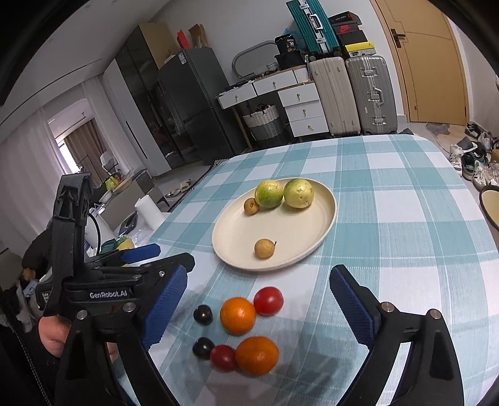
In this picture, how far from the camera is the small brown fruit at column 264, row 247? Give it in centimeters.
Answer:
24.3
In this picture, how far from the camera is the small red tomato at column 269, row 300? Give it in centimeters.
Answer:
18.2
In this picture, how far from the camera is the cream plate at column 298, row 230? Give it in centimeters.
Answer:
27.2
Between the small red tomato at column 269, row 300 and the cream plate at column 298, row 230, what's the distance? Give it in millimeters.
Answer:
121
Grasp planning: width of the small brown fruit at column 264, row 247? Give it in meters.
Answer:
0.027
